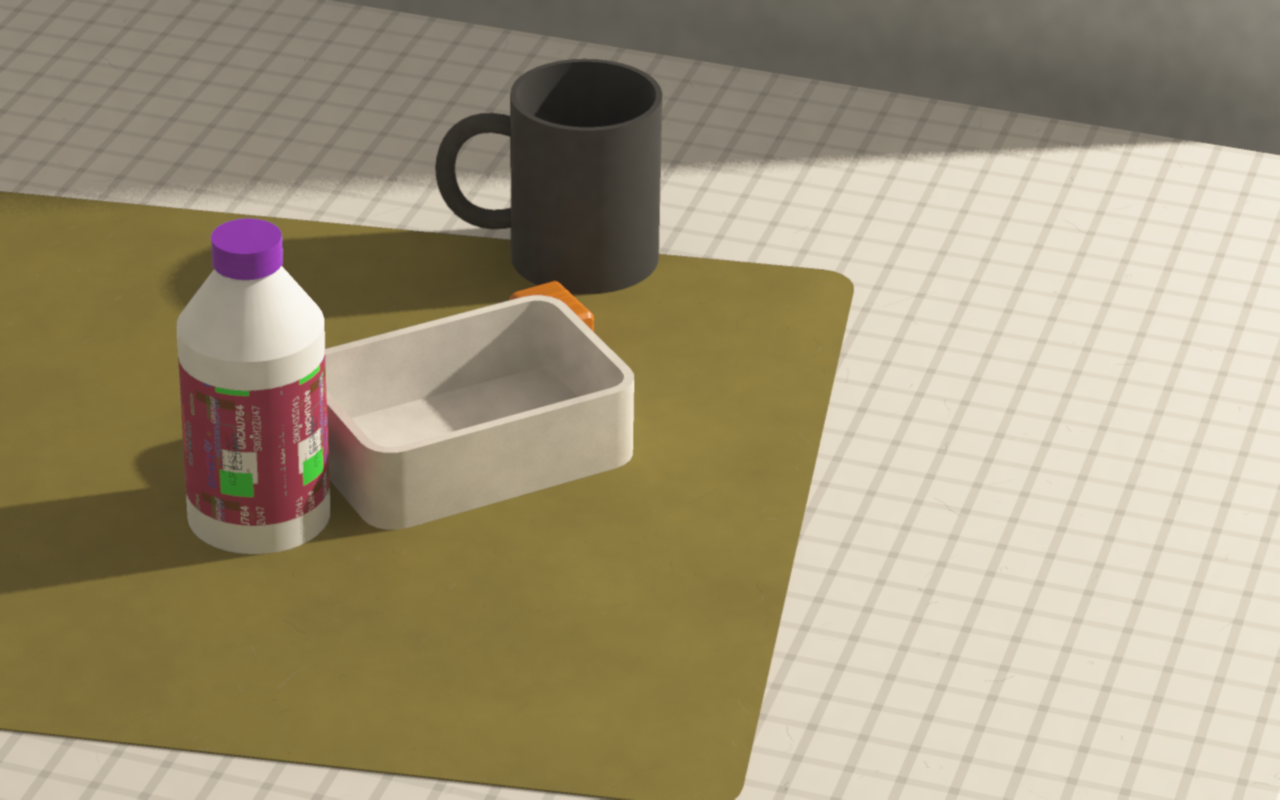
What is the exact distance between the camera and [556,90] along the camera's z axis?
1.90 meters

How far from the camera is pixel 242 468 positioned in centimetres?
166.5

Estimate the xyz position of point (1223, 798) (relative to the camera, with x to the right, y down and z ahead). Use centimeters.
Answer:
(23.6, 16.1, 155.6)

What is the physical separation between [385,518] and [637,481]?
11.9cm

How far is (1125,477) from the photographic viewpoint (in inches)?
69.02

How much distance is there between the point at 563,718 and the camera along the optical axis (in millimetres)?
1593

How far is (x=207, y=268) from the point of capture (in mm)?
1895

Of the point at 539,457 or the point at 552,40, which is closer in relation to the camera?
the point at 539,457

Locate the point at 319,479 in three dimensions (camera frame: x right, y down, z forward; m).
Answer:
(-0.141, 0.035, 1.690)

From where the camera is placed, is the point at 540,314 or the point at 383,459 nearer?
the point at 383,459

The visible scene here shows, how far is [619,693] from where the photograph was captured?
1608 mm

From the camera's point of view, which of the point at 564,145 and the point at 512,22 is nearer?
the point at 564,145

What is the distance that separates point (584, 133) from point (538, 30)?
377 mm

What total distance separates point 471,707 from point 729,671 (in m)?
0.11

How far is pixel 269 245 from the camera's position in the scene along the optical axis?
5.356 ft

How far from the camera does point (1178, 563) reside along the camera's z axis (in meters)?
1.70

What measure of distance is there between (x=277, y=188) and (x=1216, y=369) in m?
0.49
